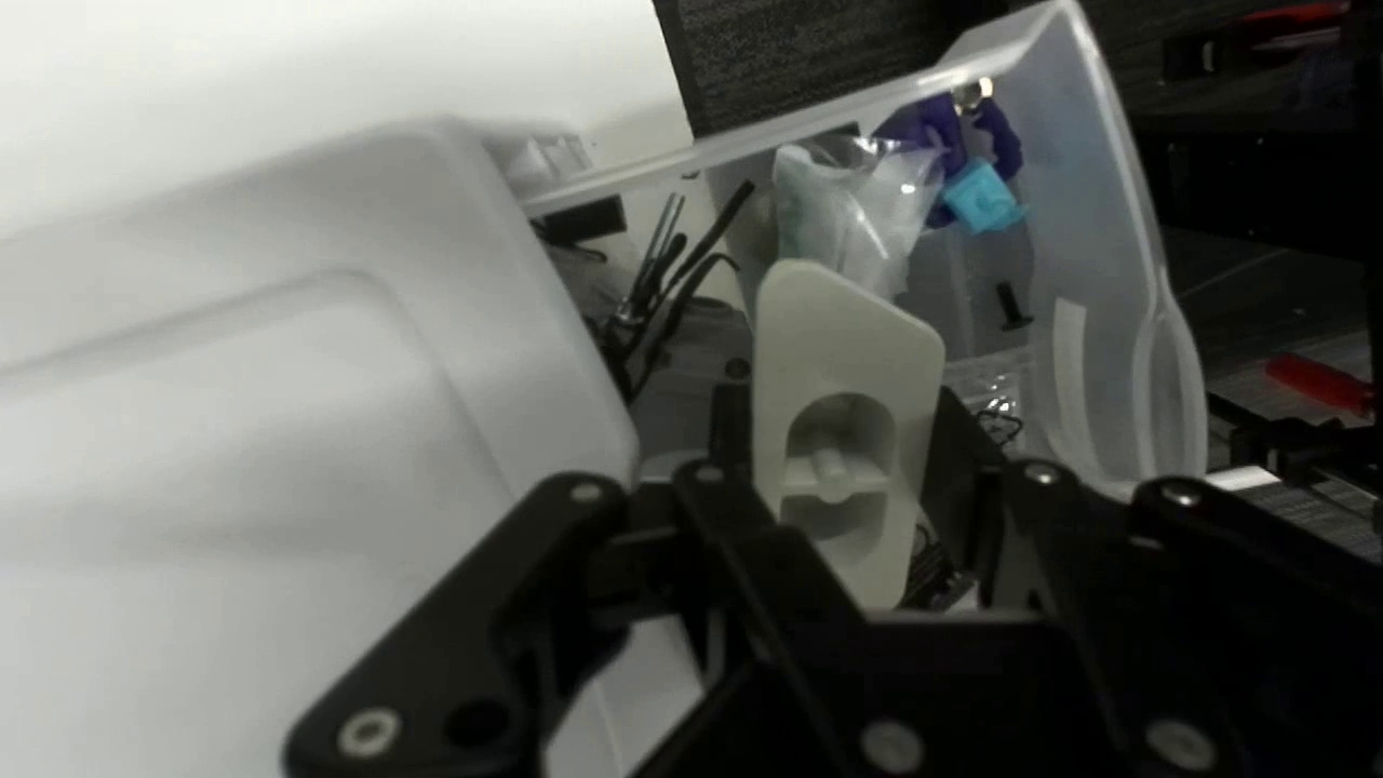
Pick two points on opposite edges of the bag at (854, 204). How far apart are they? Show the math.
Physical size ≈ 3.4 cm
Opposite edges: (773, 174), (921, 229)
Apparent size = √((921 - 773)² + (229 - 174)²) = 158 px
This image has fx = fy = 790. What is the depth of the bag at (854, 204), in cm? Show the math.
Depth = focal length × physical size / apparent size = 790 × 3.4 / 158 = 17.0 cm
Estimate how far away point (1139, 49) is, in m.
0.948
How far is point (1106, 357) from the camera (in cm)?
16.0
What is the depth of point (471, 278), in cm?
12.6
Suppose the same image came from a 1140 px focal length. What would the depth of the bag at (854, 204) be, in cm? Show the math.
Depth = focal length × physical size / apparent size = 1140 × 3.4 / 158 = 24.5 cm
